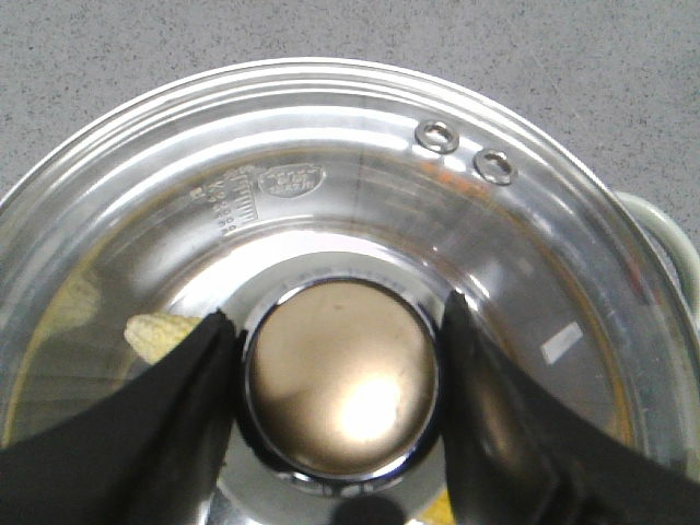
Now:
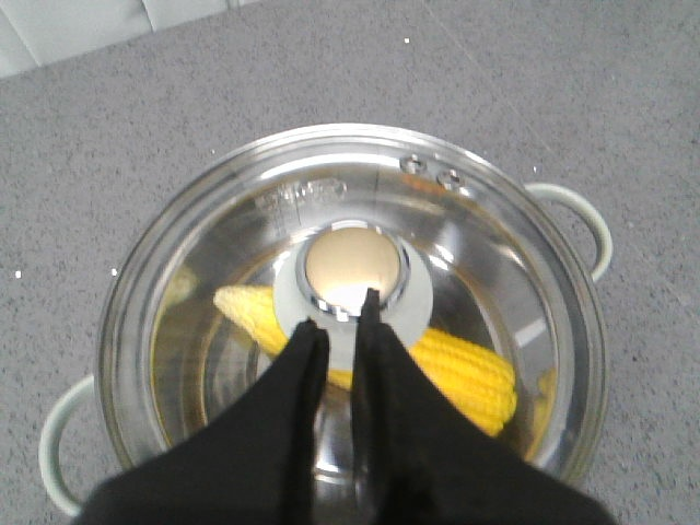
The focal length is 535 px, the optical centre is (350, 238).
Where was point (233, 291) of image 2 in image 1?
[152, 324]
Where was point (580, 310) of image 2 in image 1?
[672, 397]
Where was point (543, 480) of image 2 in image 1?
on the gripper
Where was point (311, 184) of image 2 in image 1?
[272, 170]
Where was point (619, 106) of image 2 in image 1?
[665, 66]
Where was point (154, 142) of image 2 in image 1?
[61, 77]
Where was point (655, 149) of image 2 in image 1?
out of view
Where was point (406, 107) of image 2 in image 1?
[401, 50]
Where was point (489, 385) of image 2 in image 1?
hidden
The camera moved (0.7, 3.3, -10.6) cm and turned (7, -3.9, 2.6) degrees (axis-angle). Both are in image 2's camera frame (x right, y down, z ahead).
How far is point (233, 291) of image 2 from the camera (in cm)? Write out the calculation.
Same point in image 1: (152, 324)
Lens distortion: small
Without the rotation = (152, 324) rotated by (-7, 3.9, -2.6) degrees = (193, 398)
Disparity in y = 398 - 291 = 107 px
Pixels from centre = 398 - 238 = 160 px
Depth = (focal length · move down - pixels from centre · move ahead) / disparity = (535 · 3.3 - 160 · (-10.6)) / 107 = (1765.5 - (-1696)) / 107 = 3461.5 / 107 = 32.4 cm
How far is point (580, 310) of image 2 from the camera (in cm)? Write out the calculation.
Same point in image 1: (672, 397)
Lens distortion: small
Without the rotation = (672, 397) rotated by (-7, 3.9, -2.6) degrees = (749, 463)
Disparity in x = 749 - 580 = 169 px
Pixels from centre = 749 - 350 = 399 px
Depth = (focal length · move right - pixels from centre · move ahead) / disparity = (535 · 0.7 - 399 · (-10.6)) / 169 = (374.5 - (-4229.4)) / 169 = 4603.9 / 169 = 27.2 cm
